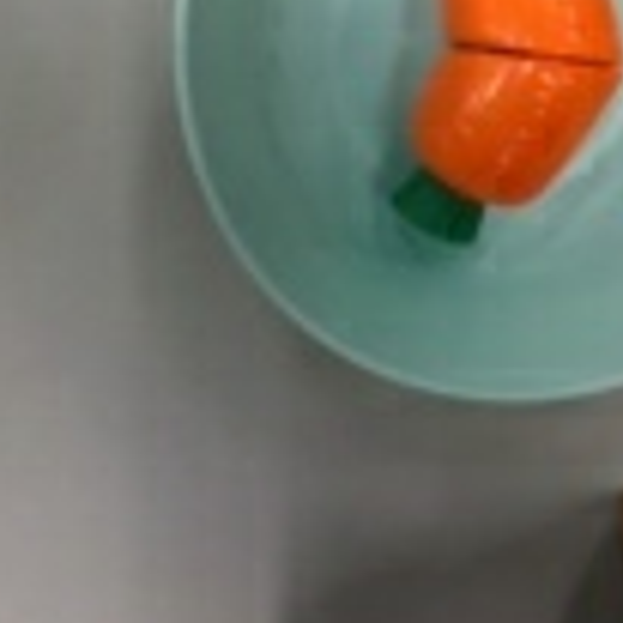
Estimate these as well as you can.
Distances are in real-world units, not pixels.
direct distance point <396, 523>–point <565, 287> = 8.5 cm
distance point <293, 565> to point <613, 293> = 11.8 cm
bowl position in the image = <281, 117>
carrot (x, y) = <523, 75>
